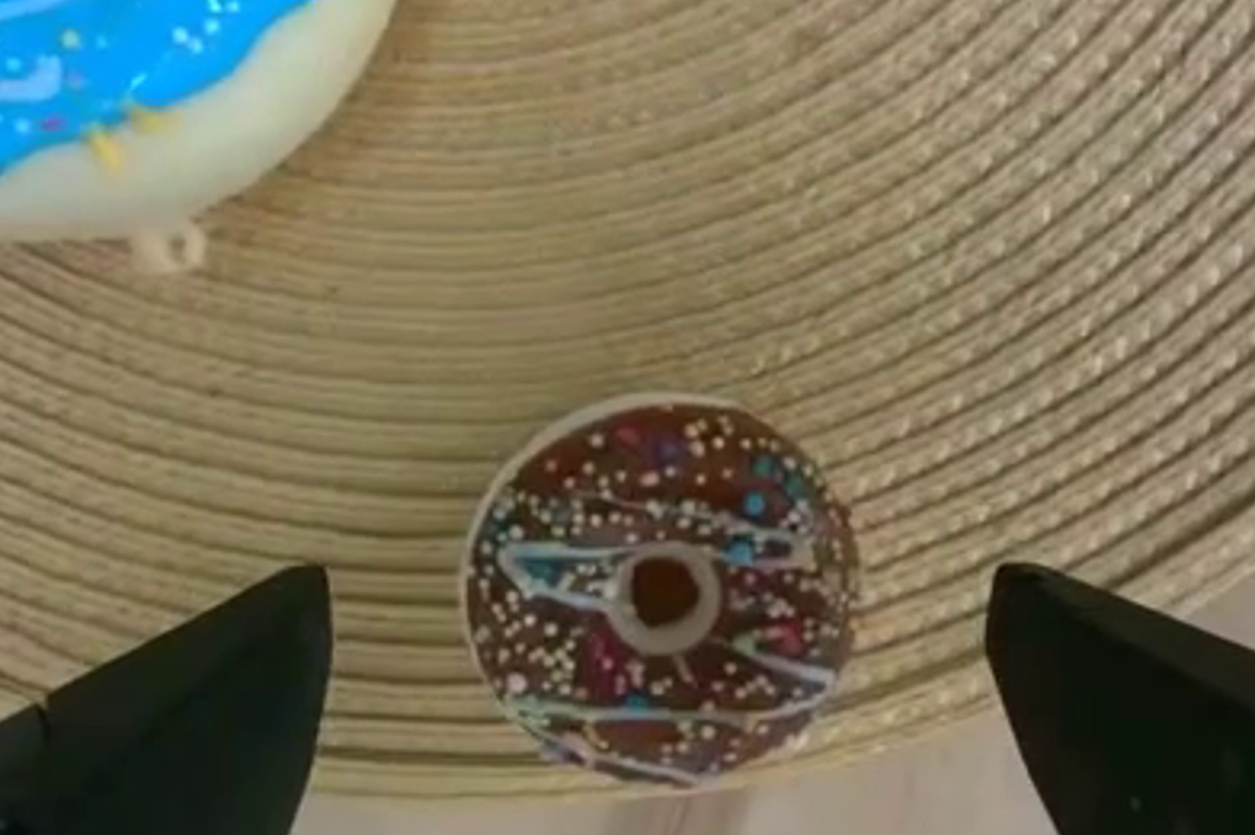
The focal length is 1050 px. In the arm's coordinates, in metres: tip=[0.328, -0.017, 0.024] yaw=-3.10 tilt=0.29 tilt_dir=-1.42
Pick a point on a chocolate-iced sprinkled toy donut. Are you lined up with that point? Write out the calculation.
Chocolate-iced sprinkled toy donut: at (661, 558)
Where the gripper would land: (683, 600)
Offset right in the picture: about -0.003 m
Offset up in the picture: about 0.004 m
Picture right, in the arm's axes = (cos(yaw), sin(yaw)) = (cos(-3.10), sin(-3.10)) = (-0.999, -0.042)
Picture up, in the arm's axes = (-sin(yaw), cos(yaw)) = (0.042, -0.999)
Move = offset right * picture right + offset up * picture up = -0.003 * (-0.999, -0.042) + 0.004 * (0.042, -0.999) = (0.003, -0.004) m
Goal = tip + move = (0.328, -0.017) + (0.003, -0.004) = (0.331, -0.021) m
Distance to move = sqrt(0.003^2 + (-0.004)^2) = 0.005 m
Lined up (within 0.02 m)? 0.005 < 0.02, so yes
